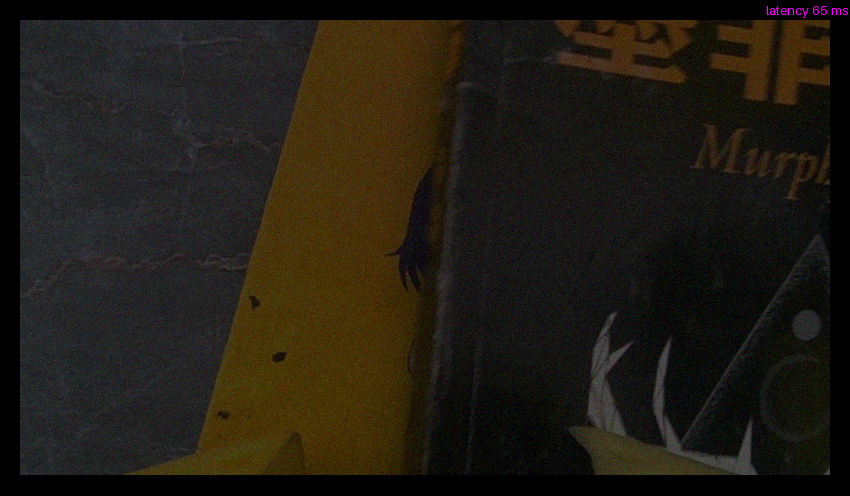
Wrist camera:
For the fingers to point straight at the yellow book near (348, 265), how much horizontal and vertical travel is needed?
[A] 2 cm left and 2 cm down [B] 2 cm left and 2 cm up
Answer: [B] 2 cm left and 2 cm up
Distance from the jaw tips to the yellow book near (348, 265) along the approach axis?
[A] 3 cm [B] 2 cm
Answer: [A] 3 cm
